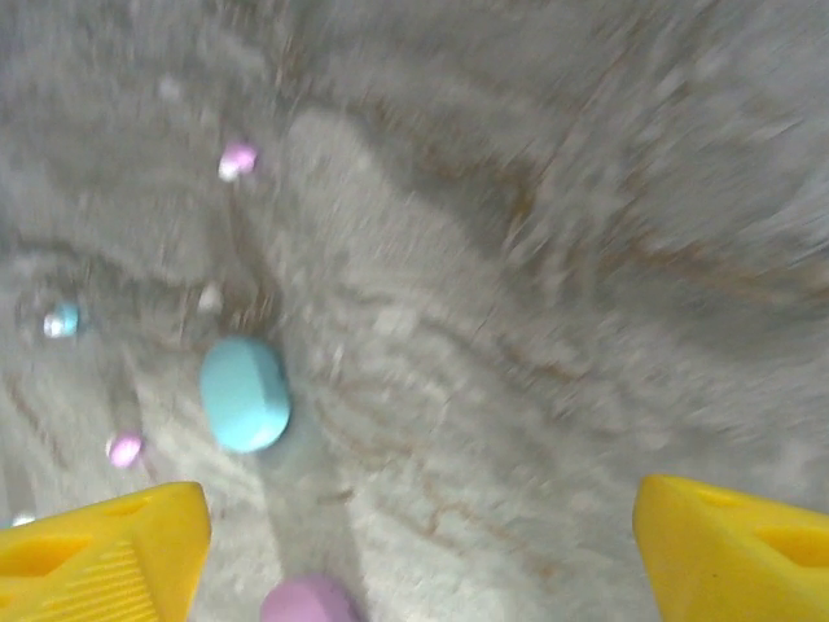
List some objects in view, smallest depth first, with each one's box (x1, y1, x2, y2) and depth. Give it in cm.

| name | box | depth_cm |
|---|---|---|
| light blue oval object | [199, 337, 291, 454] | 25.6 |
| small pink bead | [219, 143, 258, 181] | 31.3 |
| small pink bead | [106, 433, 144, 469] | 31.4 |
| small white bead | [197, 282, 223, 315] | 31.6 |
| small white bead | [218, 161, 240, 183] | 32.2 |
| small white bead | [43, 314, 63, 338] | 35.5 |
| small blue bead | [54, 303, 80, 337] | 36.5 |

